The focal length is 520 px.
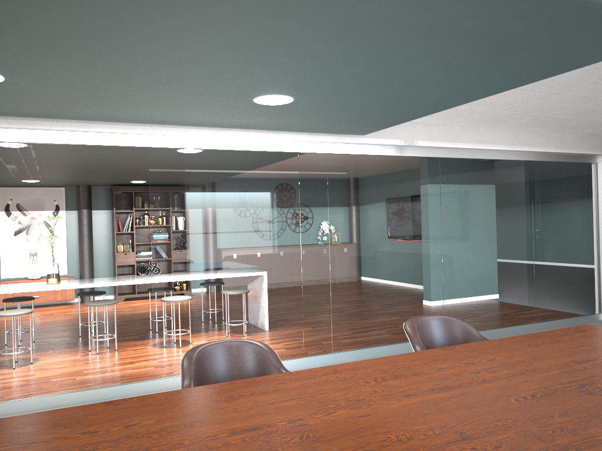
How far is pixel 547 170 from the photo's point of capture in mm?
5831

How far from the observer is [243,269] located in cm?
431

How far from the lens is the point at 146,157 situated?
5.68 m

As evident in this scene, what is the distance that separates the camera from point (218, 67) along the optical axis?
8.38 ft

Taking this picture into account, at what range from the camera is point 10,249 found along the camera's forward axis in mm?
8690

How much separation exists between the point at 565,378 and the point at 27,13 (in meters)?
2.26

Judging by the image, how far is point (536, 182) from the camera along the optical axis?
5.76 meters

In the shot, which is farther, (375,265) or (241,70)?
(375,265)

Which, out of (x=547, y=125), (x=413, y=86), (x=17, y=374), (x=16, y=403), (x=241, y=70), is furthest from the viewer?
(x=547, y=125)

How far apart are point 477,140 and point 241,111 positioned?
2.78 metres

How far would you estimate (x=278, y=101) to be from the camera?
10.6 ft

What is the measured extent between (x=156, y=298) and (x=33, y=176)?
443 cm

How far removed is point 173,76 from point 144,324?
15.8 ft

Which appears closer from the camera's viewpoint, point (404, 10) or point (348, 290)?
point (404, 10)

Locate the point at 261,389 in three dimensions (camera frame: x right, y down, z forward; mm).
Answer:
(-131, 547, 1742)

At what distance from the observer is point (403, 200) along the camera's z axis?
5.00 meters

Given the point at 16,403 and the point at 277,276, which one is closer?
the point at 16,403

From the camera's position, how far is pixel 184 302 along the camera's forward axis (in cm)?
411

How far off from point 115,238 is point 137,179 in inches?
49.9

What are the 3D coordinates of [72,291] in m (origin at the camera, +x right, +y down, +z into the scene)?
(-3.85, 1.11, 8.79)

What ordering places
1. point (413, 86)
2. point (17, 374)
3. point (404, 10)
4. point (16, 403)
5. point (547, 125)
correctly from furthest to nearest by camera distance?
point (547, 125), point (17, 374), point (16, 403), point (413, 86), point (404, 10)

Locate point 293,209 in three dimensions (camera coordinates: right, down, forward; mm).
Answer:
(-69, -140, 4505)

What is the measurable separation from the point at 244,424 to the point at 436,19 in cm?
162
